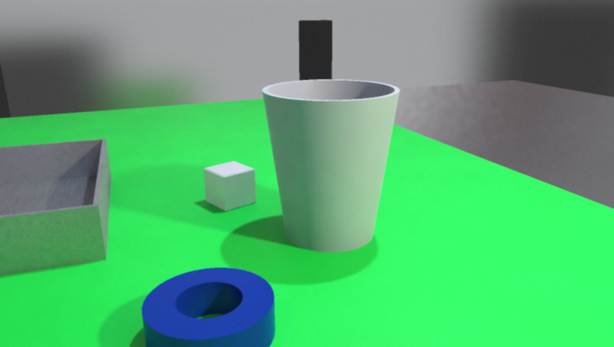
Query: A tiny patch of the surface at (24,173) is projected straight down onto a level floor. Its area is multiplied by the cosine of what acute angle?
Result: 90 degrees.
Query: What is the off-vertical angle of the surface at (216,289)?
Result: 0 degrees.
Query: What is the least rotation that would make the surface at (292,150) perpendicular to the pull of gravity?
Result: 83 degrees.
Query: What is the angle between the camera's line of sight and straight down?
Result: 72 degrees.
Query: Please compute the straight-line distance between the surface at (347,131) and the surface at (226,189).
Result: 5.3 inches.
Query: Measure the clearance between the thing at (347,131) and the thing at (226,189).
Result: 1.8 inches.
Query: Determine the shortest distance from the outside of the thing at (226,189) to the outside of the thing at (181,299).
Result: 4.9 inches.
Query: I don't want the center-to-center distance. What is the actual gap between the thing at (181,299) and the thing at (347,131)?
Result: 2.6 inches.
